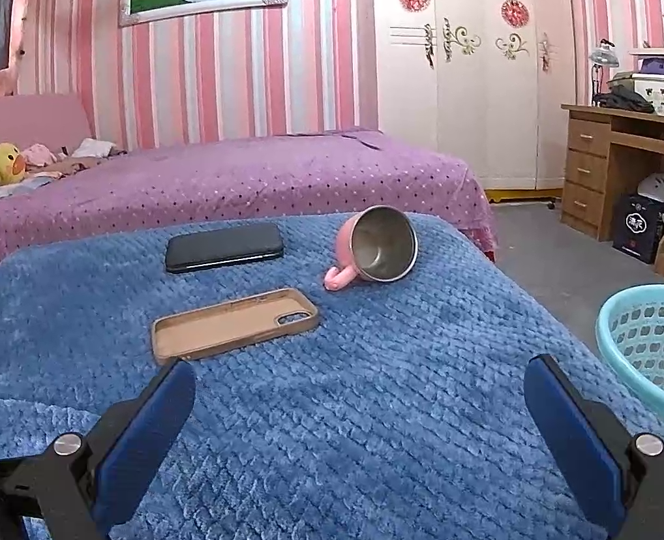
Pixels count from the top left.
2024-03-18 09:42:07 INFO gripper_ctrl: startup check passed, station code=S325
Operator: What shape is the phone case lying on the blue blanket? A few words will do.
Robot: Rectangular with rounded corners
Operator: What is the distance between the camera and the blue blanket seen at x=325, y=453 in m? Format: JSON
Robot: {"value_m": 0.221}
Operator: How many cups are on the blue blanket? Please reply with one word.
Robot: One
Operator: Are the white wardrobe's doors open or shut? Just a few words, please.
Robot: They are shut
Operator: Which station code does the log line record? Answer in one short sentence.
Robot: The station code recorded is S325.
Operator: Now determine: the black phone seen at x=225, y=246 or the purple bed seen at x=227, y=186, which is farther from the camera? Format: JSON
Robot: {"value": "purple bed"}
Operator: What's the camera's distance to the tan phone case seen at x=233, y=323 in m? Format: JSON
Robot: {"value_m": 0.363}
